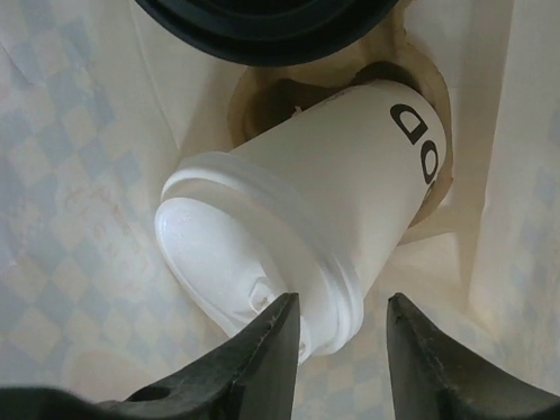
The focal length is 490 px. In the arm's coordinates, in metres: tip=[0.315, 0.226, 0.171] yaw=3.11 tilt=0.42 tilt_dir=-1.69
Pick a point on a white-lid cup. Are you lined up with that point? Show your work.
White-lid cup: at (288, 210)
Spot straight below the gripper: (340, 270)
Gap right in the image ≈ -0.017 m
Gap up in the image ≈ 0.019 m
Image right, in the arm's axes = (cos(yaw), sin(yaw)) = (cos(3.11), sin(3.11)) = (-1.000, 0.032)
Image up, in the arm's axes = (-sin(yaw), cos(yaw)) = (-0.032, -1.000)
Move = gap right × image right + gap up × image up = -0.017 × (-1.000, 0.032) + 0.019 × (-0.032, -1.000) = (0.016, -0.020) m
Target = tip + move = (0.315, 0.226) + (0.016, -0.020) = (0.331, 0.206) m
Length of the move = √(0.016² + (-0.020)²) = 0.026 m
Lined up (within 0.02 m)? 0.026 ≥ 0.02, so no
